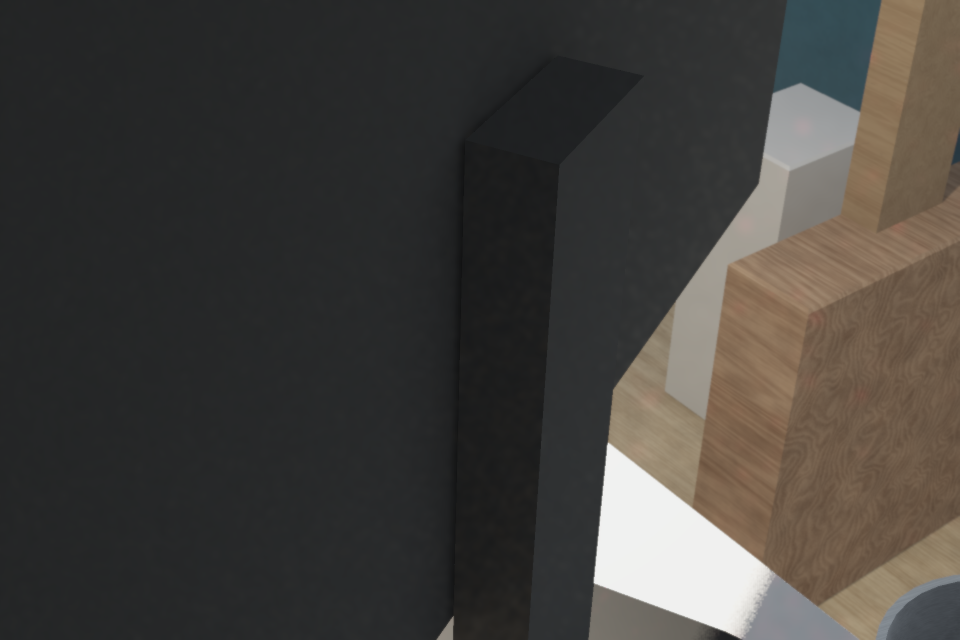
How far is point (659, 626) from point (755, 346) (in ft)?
3.56

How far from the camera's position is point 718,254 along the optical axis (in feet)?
6.85

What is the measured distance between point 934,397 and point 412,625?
153.9 centimetres

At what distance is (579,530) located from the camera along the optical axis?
1.522ft

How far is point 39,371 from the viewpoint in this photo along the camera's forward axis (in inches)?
9.36

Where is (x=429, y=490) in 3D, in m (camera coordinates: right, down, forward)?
(-0.014, 0.047, 0.411)

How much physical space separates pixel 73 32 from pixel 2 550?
8.4cm

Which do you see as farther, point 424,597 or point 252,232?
point 424,597

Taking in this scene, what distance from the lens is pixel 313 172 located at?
0.30 metres

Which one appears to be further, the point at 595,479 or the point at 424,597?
the point at 595,479

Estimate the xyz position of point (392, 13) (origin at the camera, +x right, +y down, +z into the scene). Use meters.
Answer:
(-0.018, -0.064, 0.313)

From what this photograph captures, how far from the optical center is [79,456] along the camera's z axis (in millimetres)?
254

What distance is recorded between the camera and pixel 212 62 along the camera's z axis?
257mm

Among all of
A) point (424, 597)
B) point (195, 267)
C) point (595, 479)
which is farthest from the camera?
point (595, 479)

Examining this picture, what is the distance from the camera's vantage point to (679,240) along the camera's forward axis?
583 millimetres

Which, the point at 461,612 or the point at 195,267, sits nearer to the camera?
the point at 195,267

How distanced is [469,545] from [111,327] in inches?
8.01

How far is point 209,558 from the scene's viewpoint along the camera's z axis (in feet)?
1.01

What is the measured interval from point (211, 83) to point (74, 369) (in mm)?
55

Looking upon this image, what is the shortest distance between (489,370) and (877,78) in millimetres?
1328

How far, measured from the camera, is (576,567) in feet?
1.55

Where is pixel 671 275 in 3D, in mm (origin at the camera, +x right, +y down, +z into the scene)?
(75, -17, 587)

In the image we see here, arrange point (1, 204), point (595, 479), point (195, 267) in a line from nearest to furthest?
1. point (1, 204)
2. point (195, 267)
3. point (595, 479)
